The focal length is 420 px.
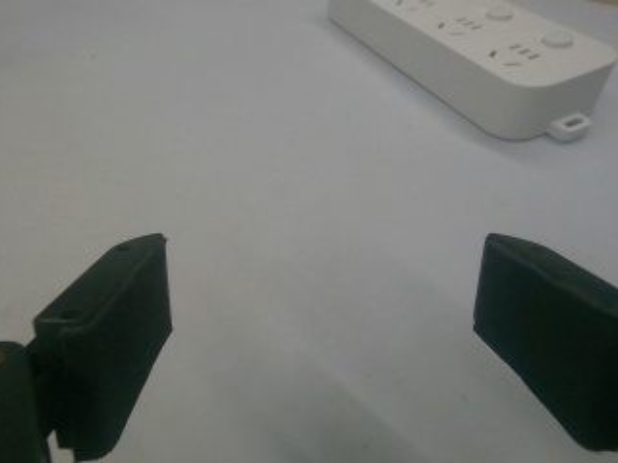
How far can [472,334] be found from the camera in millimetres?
152

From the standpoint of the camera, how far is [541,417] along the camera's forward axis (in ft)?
0.44

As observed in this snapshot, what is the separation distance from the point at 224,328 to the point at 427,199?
109mm

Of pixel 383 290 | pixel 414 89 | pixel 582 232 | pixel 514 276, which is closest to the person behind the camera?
pixel 514 276

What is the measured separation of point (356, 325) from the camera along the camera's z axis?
6.02 inches

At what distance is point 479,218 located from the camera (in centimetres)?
18.9

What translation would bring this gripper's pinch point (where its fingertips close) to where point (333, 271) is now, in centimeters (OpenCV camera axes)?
(1.0, 0.9, 5.6)

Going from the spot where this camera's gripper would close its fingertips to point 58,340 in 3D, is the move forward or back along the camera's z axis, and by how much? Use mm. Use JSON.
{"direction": "back", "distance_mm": 53}

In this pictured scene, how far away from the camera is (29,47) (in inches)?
12.36

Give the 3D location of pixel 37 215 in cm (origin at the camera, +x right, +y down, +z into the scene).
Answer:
(-12.9, -0.8, 18.9)

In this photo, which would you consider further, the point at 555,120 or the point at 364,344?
the point at 555,120

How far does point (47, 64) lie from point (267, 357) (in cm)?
28.7

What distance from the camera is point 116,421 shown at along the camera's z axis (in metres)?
0.07

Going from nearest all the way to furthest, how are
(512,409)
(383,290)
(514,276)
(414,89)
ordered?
(514,276), (512,409), (383,290), (414,89)

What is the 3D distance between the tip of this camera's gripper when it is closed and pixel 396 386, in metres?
0.06

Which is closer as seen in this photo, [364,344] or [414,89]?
[364,344]

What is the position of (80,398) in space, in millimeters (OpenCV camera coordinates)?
(-35, 26, 62)

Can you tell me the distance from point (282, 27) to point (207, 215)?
204mm

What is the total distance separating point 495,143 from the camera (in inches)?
8.83

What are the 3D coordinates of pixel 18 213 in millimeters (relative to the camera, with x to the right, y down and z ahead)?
(-139, -9, 190)

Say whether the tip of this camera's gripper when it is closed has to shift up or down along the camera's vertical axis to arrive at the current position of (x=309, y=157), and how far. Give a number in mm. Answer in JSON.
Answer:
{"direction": "up", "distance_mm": 45}

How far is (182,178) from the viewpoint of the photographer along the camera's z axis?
0.21 m

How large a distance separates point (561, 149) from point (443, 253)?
9.9cm

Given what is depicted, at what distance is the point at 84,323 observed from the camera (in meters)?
0.06

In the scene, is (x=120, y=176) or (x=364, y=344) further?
(x=120, y=176)

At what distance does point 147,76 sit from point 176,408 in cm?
23.0

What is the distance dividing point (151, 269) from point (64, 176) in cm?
16.3
